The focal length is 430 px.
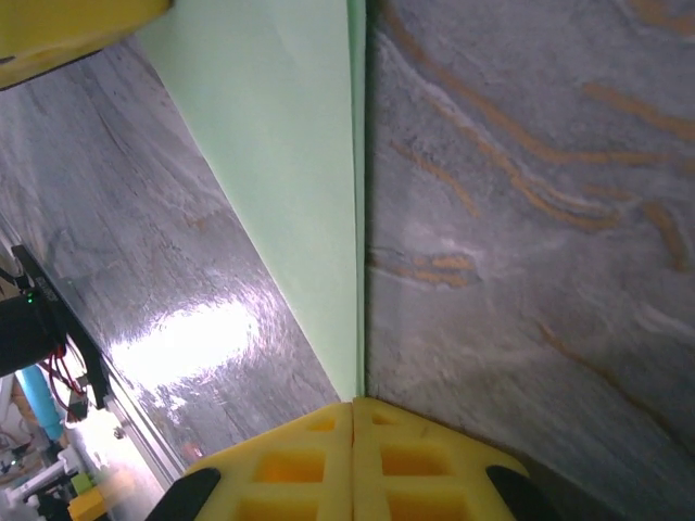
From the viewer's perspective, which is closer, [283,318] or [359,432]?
[359,432]

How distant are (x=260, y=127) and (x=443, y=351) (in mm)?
58

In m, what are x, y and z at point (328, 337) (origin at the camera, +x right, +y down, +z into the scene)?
(-0.005, 0.017, 0.095)

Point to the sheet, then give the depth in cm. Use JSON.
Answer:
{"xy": [272, 141], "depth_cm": 8.8}

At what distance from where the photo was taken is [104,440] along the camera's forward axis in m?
0.440

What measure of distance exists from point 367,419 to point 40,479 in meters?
0.837

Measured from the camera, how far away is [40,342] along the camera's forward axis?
0.361 m

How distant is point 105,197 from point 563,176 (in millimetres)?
186

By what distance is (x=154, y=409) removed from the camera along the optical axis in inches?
9.64

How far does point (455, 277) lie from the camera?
0.068 metres

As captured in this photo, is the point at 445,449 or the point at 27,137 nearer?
the point at 445,449

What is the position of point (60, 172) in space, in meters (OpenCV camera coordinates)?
(-0.154, -0.047, 0.224)

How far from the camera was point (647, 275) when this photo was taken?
0.049 metres

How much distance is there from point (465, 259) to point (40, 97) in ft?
0.764

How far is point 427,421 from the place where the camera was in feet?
0.253

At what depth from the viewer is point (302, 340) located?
0.347 ft

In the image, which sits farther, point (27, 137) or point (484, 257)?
point (27, 137)

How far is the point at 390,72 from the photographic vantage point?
64 millimetres
